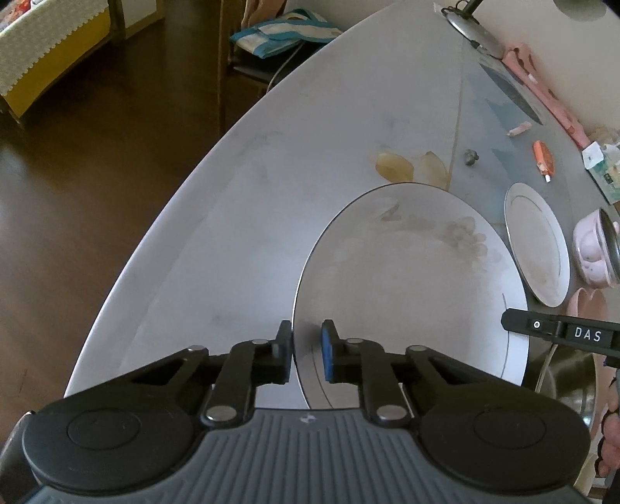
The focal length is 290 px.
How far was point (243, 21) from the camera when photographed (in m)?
0.627

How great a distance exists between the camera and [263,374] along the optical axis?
0.303ft

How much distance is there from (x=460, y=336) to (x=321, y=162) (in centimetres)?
17.5

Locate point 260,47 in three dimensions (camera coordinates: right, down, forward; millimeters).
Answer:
(-121, -550, 609)

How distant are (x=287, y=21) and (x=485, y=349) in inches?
37.01

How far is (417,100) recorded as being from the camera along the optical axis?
295 millimetres

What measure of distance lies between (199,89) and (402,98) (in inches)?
46.88

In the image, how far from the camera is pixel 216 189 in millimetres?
198

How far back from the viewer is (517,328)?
0.176m

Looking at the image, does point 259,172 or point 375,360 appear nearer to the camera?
point 375,360

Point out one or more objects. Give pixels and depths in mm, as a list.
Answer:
- flowered plate (411, 271): 193 mm
- bench (233, 194): 200 mm

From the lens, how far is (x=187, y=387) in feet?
0.230

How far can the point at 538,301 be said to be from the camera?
25.5cm

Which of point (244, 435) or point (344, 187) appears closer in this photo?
point (244, 435)

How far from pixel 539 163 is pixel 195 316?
520 millimetres

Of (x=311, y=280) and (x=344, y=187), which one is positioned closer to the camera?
(x=311, y=280)

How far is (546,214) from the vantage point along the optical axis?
29.2cm

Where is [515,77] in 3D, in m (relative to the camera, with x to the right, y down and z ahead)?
(0.533, -0.460, 0.485)
